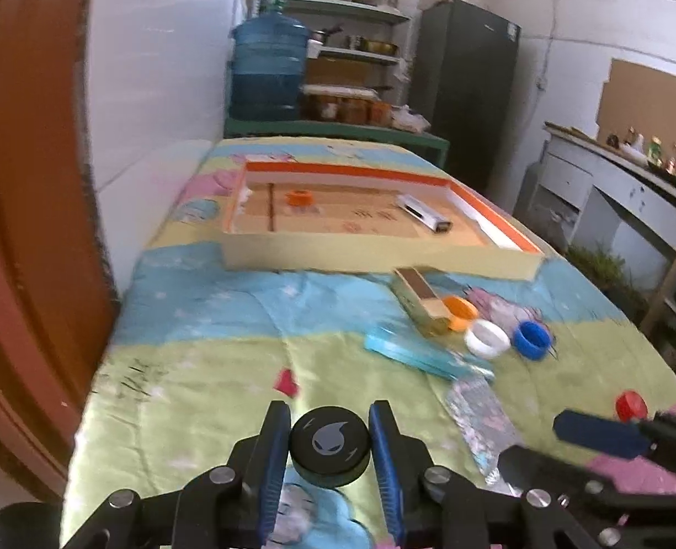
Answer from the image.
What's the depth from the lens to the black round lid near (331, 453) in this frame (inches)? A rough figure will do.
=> about 4in
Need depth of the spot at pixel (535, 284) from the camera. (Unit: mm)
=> about 307mm
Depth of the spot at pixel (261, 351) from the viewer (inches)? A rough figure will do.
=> about 7in
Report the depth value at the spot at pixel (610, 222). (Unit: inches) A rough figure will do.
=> about 47in
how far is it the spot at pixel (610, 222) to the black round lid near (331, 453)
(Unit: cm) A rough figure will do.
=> about 173cm
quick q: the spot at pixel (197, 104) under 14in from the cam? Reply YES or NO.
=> NO
